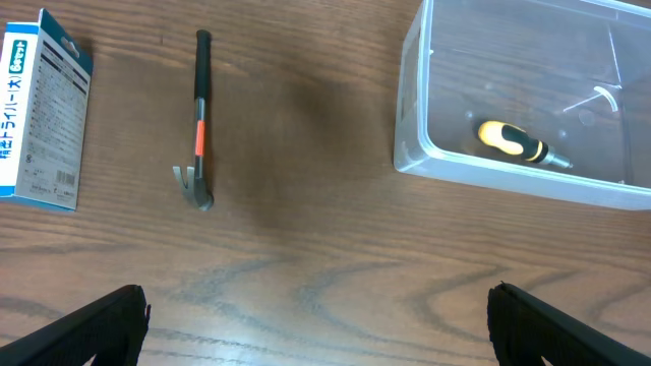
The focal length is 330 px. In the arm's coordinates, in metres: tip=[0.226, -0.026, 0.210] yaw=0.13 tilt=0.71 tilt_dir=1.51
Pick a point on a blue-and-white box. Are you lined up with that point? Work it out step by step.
Blue-and-white box: at (41, 107)
Where the gripper would land, going straight down: (287, 274)
Error right in the image ≈ -0.194 m
Error up in the image ≈ 0.124 m
Image right, in the arm's axes = (cos(yaw), sin(yaw)) = (cos(0.13), sin(0.13)) = (0.992, 0.130)
Image up, in the arm's axes = (-sin(yaw), cos(yaw)) = (-0.130, 0.992)
Move = error right × image right + error up × image up = -0.194 × (0.992, 0.130) + 0.124 × (-0.130, 0.992) = (-0.209, 0.098) m
New position = tip + move = (0.226, -0.026) + (-0.209, 0.098) = (0.017, 0.072) m
Length of the move = √((-0.209)² + 0.098²) = 0.231 m
Lined up (within 0.02 m)? 0.231 ≥ 0.02, so no
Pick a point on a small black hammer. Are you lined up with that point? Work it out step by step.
Small black hammer: at (199, 121)
Where the gripper would land, going straight down: (287, 274)
Error right in the image ≈ -0.088 m
Error up in the image ≈ 0.139 m
Image right, in the arm's axes = (cos(yaw), sin(yaw)) = (cos(0.13), sin(0.13)) = (0.992, 0.130)
Image up, in the arm's axes = (-sin(yaw), cos(yaw)) = (-0.130, 0.992)
Move = error right × image right + error up × image up = -0.088 × (0.992, 0.130) + 0.139 × (-0.130, 0.992) = (-0.105, 0.126) m
New position = tip + move = (0.226, -0.026) + (-0.105, 0.126) = (0.121, 0.100) m
Length of the move = √((-0.105)² + 0.126²) = 0.164 m
Lined up (within 0.02 m)? 0.164 ≥ 0.02, so no
